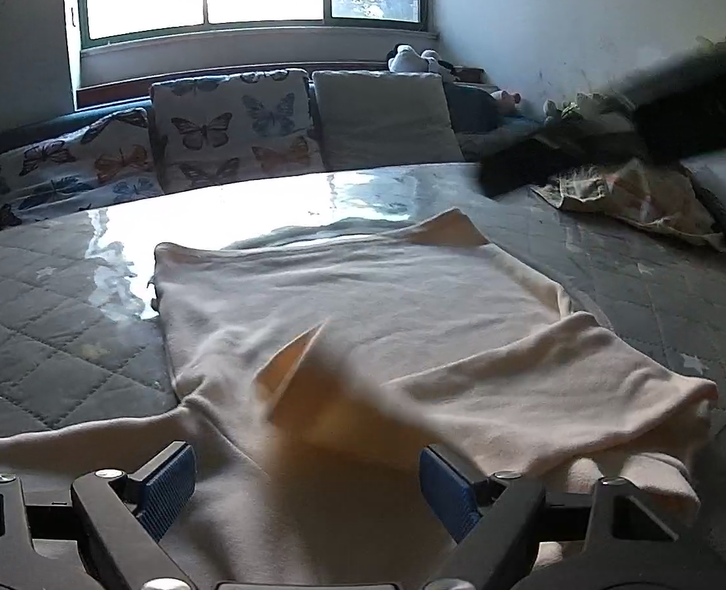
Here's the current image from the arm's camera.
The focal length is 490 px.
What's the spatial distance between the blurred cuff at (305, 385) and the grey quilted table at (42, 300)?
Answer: 27.1 cm
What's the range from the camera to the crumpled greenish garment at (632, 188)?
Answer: 52.7 cm
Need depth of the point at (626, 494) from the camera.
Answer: 8.3 cm
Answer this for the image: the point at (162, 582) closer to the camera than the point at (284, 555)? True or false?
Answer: true
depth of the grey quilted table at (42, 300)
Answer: 32.8 cm
